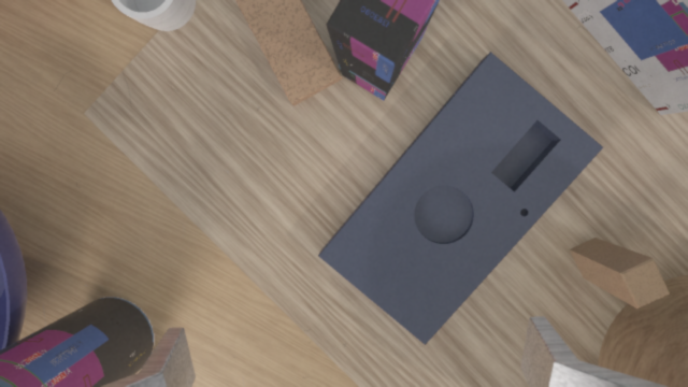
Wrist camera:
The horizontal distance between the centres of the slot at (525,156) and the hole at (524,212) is 32 mm.
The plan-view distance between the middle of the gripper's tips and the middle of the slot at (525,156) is 111 mm.
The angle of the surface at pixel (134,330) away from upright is 0°.
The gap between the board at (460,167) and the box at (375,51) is 29 mm.
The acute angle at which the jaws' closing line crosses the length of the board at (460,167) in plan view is 48°.
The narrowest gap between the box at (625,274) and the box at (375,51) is 142 mm.
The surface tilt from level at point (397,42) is 0°.
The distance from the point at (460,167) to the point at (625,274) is 95 mm.
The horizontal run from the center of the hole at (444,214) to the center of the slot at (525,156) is 56 mm.
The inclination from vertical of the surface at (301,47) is 90°.
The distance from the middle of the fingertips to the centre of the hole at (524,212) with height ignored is 97 mm.
